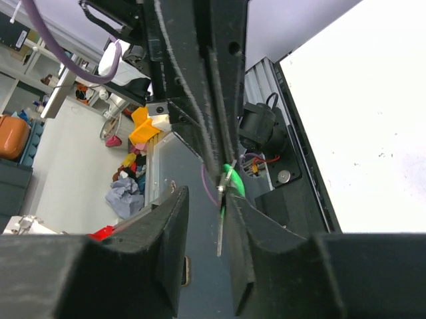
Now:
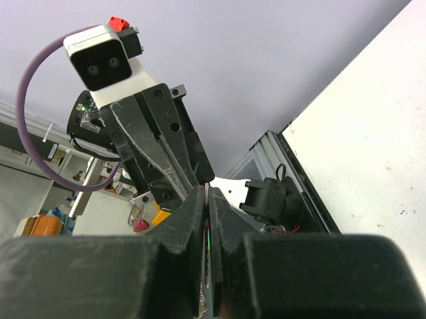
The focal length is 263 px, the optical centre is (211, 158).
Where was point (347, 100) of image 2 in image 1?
[356, 37]
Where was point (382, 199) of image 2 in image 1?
[365, 140]
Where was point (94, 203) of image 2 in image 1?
[64, 111]
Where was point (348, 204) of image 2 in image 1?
[331, 142]
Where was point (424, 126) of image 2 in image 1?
out of view
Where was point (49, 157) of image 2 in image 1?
[17, 45]
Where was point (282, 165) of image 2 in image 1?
[275, 94]
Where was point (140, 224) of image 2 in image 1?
[112, 140]
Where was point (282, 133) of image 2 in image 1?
[279, 62]
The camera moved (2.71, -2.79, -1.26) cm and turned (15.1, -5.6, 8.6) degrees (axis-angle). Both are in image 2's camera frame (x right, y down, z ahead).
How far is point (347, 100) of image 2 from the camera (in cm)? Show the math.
Same point in image 1: (356, 37)
Lens distortion: small
With the camera's turn undone = (356, 37) rotated by (-15.1, 5.6, -8.6) degrees = (362, 88)
Shift in x = 362 - 347 = 15 px
Pixels from centre = 362 - 211 = 151 px
Depth = (focal length * move right - pixels from centre * move ahead) / shift = (263 * 2.71 - 151 * (-1.26)) / 15 = (712.73 - (-190.26)) / 15 = 902.99 / 15 = 60.2 cm
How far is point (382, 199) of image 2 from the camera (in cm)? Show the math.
Same point in image 1: (365, 140)
Lens distortion: small
With the camera's turn undone = (365, 140) rotated by (-15.1, 5.6, -8.6) degrees = (403, 184)
Shift in x = 403 - 382 = 21 px
Pixels from centre = 403 - 211 = 192 px
Depth = (focal length * move right - pixels from centre * move ahead) / shift = (263 * 2.71 - 192 * (-1.26)) / 21 = (712.73 - (-241.92)) / 21 = 954.65 / 21 = 45.5 cm
